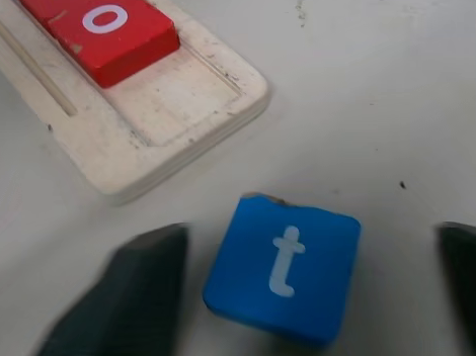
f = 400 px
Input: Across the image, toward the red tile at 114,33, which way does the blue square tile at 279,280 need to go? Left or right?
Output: left
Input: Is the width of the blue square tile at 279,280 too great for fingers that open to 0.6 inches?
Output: yes
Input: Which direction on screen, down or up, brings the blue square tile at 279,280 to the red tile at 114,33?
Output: up
